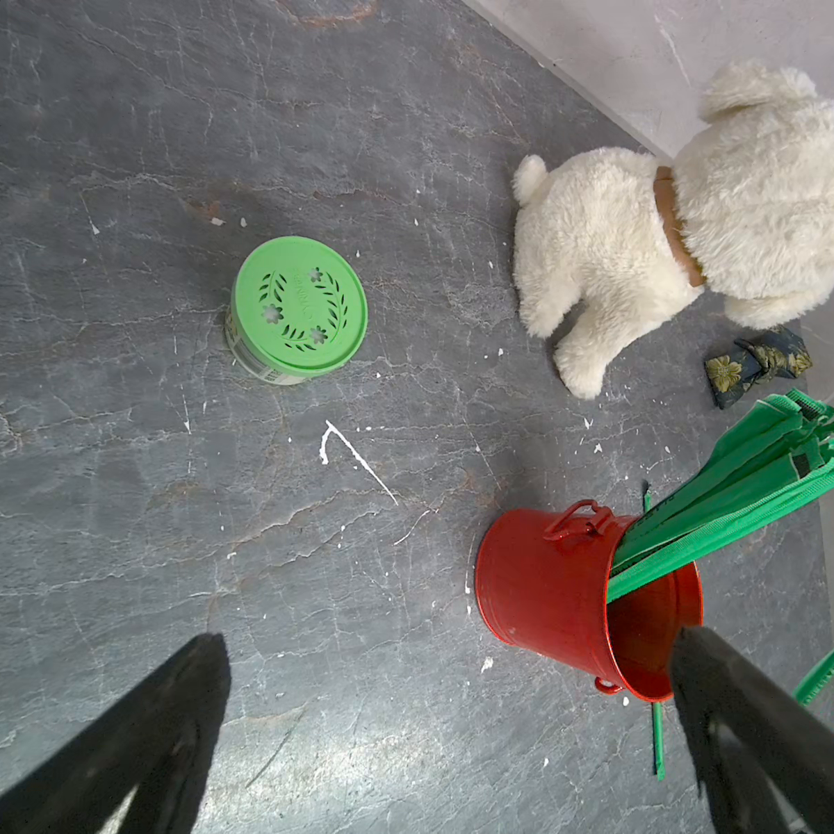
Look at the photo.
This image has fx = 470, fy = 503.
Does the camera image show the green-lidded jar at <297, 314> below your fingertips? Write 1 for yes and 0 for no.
0
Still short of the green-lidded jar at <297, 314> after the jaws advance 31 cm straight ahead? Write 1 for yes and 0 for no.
0
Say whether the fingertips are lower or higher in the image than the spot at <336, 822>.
higher
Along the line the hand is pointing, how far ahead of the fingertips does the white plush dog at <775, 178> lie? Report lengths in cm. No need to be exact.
23 cm
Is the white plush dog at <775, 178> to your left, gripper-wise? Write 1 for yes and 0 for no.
0
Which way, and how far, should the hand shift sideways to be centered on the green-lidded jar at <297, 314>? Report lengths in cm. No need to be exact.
left 8 cm
